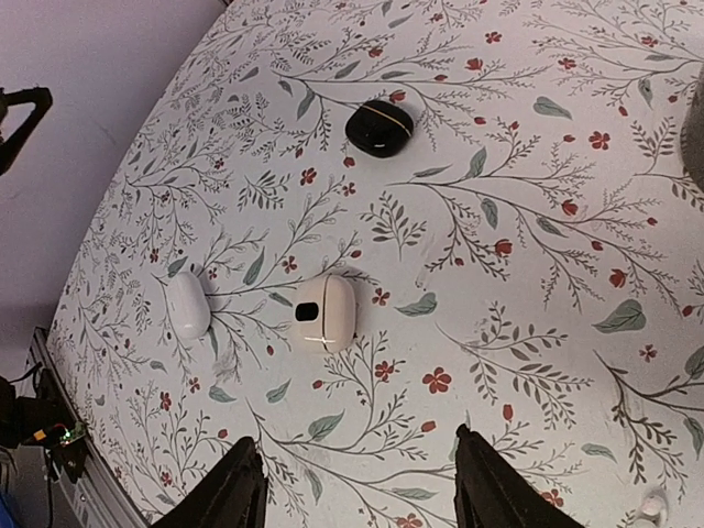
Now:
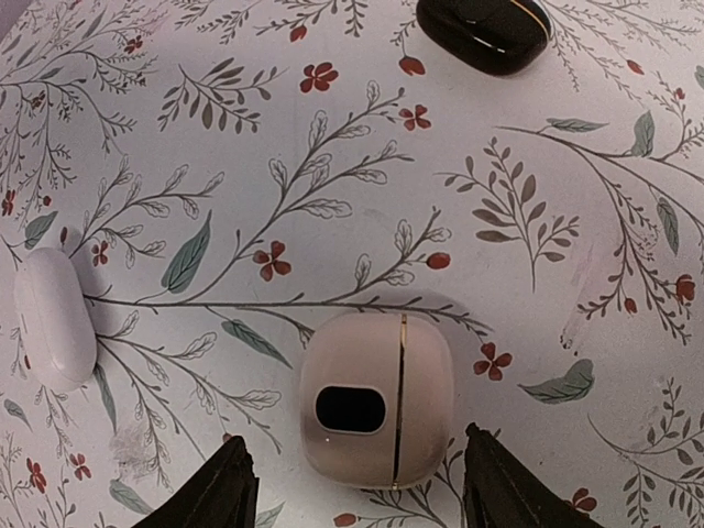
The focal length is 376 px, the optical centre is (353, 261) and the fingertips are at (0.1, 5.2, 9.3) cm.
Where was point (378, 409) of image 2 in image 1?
[316, 310]
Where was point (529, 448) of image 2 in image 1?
[403, 340]
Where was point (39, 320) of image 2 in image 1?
[181, 302]
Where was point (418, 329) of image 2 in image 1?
[334, 279]
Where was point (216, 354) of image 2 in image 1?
[266, 309]
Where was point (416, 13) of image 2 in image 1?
[346, 134]
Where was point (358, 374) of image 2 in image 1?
[309, 297]
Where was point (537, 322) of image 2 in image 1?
[402, 276]
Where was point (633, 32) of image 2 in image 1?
[485, 94]
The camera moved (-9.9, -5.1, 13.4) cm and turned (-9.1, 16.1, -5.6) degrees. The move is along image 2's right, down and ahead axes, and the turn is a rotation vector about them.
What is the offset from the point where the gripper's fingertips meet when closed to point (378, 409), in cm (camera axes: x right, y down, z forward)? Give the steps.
In image 1: (316, 310)
Lens distortion: small
Without the rotation = (316, 310) rotated by (9.1, -16.1, 5.6) degrees = (202, 242)
Disparity in x = 202 − 378 = -176 px
Pixels from centre = 202 − 353 = -151 px
Depth = (focal length × move right − pixels from centre × move ahead) / disparity = (376 × (-9.9) − (-151) × 13.4) / (-176) = (-3722.4 − (-2023.4)) / (-176) = -1699 / (-176) = 9.7 cm
Right of the camera ≈ 0.7 cm
Down from the camera ≈ 4.0 cm
Offset = (right, down, depth) − fingertips = (0.7, 4.0, 9.7) − (0.1, 5.2, 9.3) = (0.6, -1.2, 0.4) cm
Between the fingers? maybe
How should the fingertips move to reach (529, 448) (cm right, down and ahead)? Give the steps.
In image 1: (403, 340)
Lens distortion: too large to triangulate
Depth ≈ 10.7 cm
Right of the camera ≈ 6.0 cm
Down from the camera ≈ 6.3 cm
Offset = (right, down, depth) − fingertips = (6.0, 6.3, 10.7) − (0.1, 5.2, 9.3) = (5.9, 1.1, 1.4) cm
Between the fingers? no
